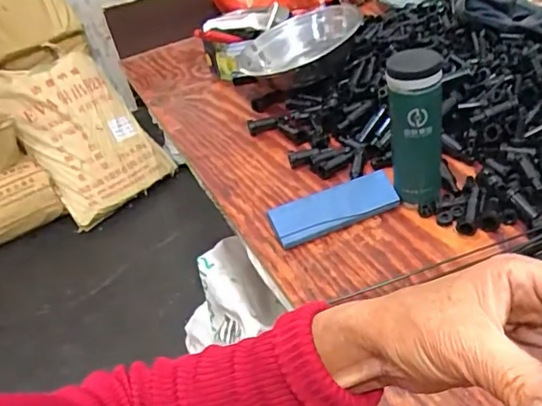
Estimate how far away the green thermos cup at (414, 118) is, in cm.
62.8
